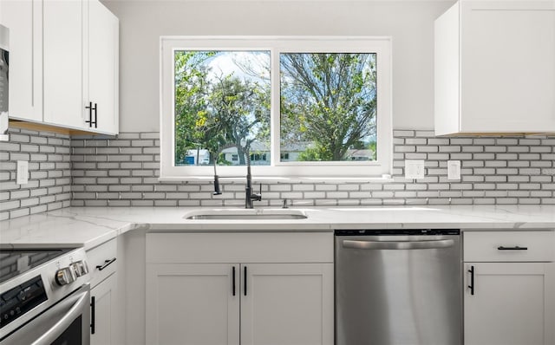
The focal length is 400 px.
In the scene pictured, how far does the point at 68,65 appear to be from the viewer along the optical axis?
1.92 metres

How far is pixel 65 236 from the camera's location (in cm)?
157

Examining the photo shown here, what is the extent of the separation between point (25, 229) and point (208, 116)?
4.28 ft

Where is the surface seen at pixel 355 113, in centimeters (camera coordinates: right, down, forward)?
(53, -40, 271)

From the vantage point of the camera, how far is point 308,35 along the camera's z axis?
263 centimetres

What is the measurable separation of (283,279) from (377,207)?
36.2 inches

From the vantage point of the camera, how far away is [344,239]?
1.95 m

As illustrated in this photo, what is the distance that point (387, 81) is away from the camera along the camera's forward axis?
268 centimetres

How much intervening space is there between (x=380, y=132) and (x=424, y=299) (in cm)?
116

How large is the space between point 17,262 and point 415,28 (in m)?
2.54

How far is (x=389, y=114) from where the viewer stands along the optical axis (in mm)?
2682

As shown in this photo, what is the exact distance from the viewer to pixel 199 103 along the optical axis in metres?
2.69

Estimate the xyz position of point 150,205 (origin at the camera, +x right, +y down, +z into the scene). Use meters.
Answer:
(-0.83, 0.22, 2.61)

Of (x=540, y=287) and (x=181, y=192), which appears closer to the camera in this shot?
(x=540, y=287)

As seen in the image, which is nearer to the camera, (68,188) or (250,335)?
(250,335)

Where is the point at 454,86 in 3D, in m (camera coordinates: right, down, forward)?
(1.05, -0.51, 2.35)

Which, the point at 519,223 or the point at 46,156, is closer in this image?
the point at 519,223

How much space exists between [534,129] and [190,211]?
6.78 feet

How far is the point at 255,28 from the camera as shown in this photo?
2619 millimetres

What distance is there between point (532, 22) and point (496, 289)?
1511 mm

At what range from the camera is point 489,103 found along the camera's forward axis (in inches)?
90.0
